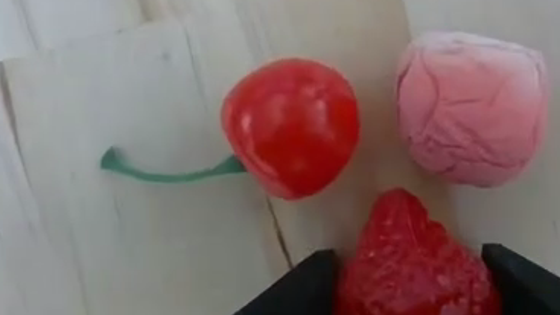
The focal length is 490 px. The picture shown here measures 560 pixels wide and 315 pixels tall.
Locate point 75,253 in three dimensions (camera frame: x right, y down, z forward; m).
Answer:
(-0.044, 0.021, 0.114)

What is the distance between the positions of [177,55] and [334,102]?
3.8cm

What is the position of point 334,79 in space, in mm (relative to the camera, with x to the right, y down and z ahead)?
(11, -15, 93)

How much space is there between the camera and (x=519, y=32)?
0.332ft

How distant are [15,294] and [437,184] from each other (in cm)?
9.5

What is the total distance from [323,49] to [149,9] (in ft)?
0.122

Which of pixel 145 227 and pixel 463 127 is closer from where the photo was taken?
pixel 463 127

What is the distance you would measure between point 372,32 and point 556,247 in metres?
0.063

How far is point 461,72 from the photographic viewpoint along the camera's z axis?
0.271ft

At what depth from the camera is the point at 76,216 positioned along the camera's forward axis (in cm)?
11.4

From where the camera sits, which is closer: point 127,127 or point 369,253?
point 369,253

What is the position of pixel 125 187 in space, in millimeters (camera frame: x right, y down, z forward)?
(-32, 7, 112)

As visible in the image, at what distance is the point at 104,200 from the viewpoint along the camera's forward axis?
113 millimetres

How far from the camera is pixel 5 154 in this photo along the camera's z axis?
115mm

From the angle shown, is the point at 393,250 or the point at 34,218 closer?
the point at 393,250

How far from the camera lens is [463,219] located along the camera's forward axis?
104 millimetres

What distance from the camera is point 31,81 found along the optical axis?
0.373 feet

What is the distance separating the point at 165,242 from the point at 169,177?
1.4 cm

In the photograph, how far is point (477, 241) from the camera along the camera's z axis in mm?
104

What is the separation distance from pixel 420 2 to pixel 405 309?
0.210ft

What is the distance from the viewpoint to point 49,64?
11.3 centimetres
